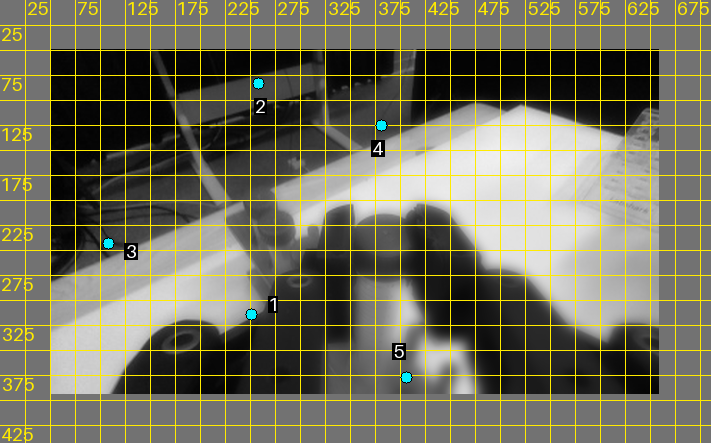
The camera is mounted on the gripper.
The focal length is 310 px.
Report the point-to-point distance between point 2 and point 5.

roughly 1.7 m

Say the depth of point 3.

roughly 1.3 m

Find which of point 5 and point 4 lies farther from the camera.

point 4

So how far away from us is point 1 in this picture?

roughly 0.3 m

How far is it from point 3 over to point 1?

roughly 1.3 m

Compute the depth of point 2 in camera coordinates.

roughly 1.6 m

